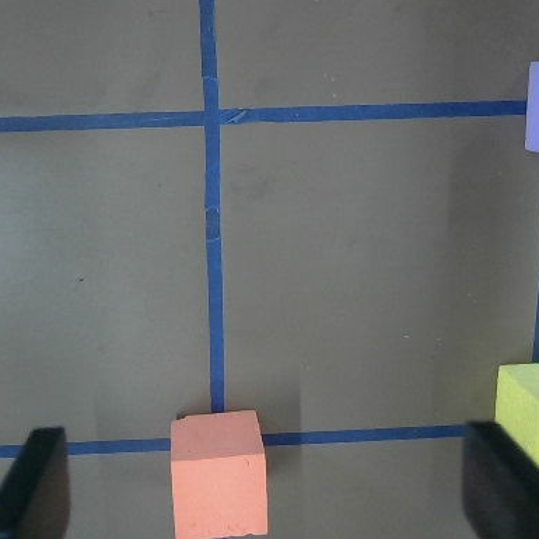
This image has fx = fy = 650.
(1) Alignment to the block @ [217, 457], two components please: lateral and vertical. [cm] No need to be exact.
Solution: left 1 centimetre and down 13 centimetres
